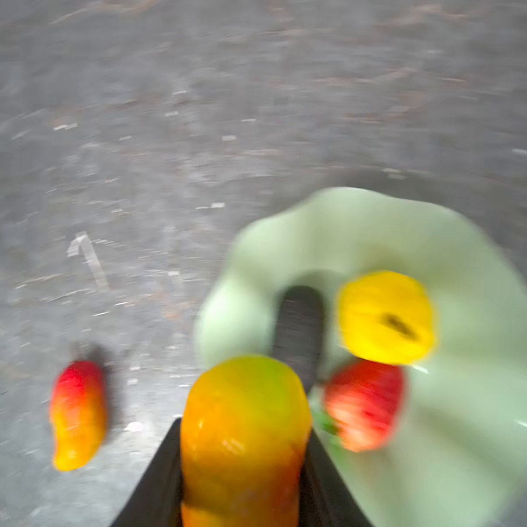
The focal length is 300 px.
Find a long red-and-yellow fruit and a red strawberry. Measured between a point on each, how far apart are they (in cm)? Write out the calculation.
Long red-and-yellow fruit: at (79, 403), depth ≈ 25.6 cm
Red strawberry: at (362, 394), depth ≈ 21.6 cm
Gap across the image ≈ 23.2 cm
Depth gap = 25.6 - 21.6 = 4.0 cm
Distance = √(gap across the image² + depth gap²) = √(23.2² + 4.0²) = 23.5 cm
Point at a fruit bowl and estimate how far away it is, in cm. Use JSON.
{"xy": [456, 462], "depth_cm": 20.2}
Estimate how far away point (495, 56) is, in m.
0.280
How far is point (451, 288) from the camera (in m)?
0.224
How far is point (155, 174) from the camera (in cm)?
31.5
